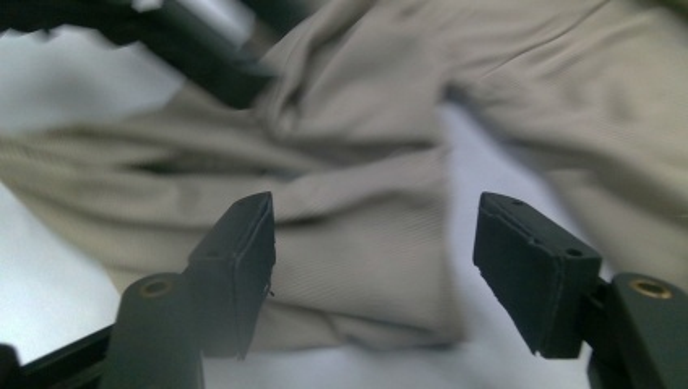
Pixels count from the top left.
Query: How far is the surface at (367, 161) from me, looking through this camera?
Result: About 12.6 centimeters
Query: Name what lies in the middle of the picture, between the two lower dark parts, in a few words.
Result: rumpled tan fabric
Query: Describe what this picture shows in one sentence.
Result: A wrist camera looks down past two dark gripper fingers at rumpled tan fabric on a white surface, with another dark mechanical part at the upper left.
Query: What is the distance between the surface at (490, 41) and the surface at (440, 179), measured point to point?
Result: About 11.1 centimeters
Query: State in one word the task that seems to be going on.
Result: folding
